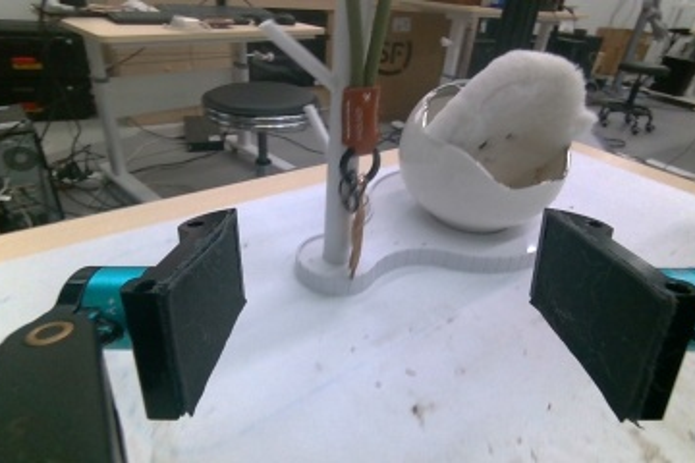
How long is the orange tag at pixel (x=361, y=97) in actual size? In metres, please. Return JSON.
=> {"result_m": 0.036}
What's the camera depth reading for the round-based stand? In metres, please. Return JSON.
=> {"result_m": 0.332}
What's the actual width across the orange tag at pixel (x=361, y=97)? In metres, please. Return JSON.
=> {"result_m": 0.019}
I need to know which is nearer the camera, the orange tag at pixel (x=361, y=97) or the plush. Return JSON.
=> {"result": "orange tag"}
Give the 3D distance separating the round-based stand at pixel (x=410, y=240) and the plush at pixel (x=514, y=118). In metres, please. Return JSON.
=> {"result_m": 0.117}
